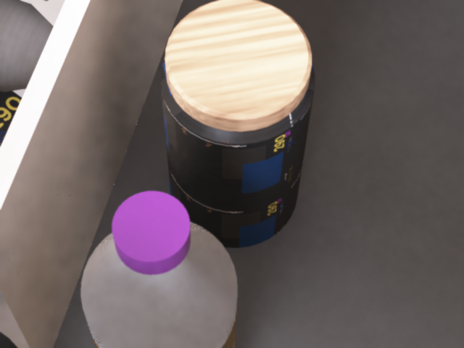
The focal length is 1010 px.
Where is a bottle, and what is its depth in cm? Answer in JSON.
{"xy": [159, 280], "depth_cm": 40.0}
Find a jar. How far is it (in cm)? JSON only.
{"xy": [237, 117], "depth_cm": 47.8}
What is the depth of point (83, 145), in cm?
53.5
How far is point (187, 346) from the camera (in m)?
0.424
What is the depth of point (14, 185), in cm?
44.2
